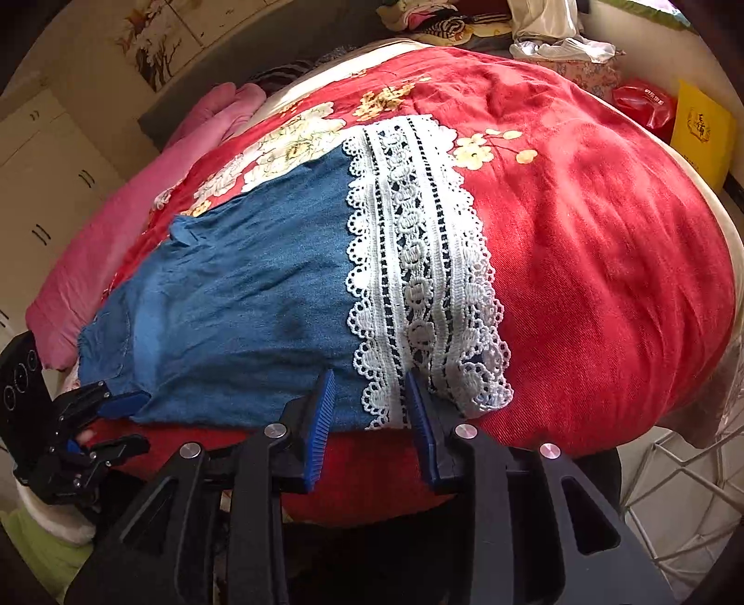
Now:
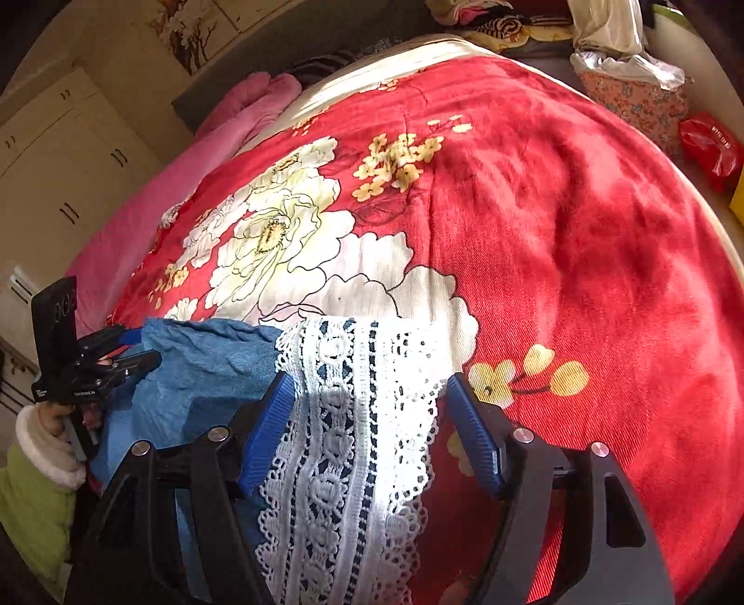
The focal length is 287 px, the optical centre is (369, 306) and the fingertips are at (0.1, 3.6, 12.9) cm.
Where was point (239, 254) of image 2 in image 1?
[267, 169]
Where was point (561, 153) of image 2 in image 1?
[486, 77]
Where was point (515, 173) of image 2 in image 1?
[461, 87]
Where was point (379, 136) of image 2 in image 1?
[366, 93]
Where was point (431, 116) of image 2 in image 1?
[402, 78]
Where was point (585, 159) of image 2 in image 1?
[499, 75]
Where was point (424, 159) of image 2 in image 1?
[404, 94]
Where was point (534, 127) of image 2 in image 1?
[470, 70]
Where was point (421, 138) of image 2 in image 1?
[399, 86]
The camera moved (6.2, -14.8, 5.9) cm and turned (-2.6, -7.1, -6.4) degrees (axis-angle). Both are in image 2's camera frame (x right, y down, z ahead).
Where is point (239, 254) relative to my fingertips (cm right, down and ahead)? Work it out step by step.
Same point in image 1: (267, 169)
Lens distortion: too large to triangulate
Estimated depth ≈ 26.4 cm
Right of the camera ≈ -13.1 cm
Down from the camera ≈ -5.2 cm
Offset = (right, down, depth) - fingertips = (-13.1, -5.2, 26.4) - (0.1, 3.6, 12.9) = (-13.2, -8.8, 13.5) cm
Would the fingertips close on that exact spot? no
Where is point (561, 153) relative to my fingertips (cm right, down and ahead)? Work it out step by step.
Same point in image 1: (486, 77)
Lens distortion: too large to triangulate
Estimated depth ≈ 12.9 cm
Right of the camera ≈ 11.9 cm
Down from the camera ≈ -9.5 cm
Offset = (right, down, depth) - fingertips = (11.9, -9.5, 12.9) - (0.1, 3.6, 12.9) = (11.8, -13.1, 0.0) cm
Would the fingertips close on that exact spot? no
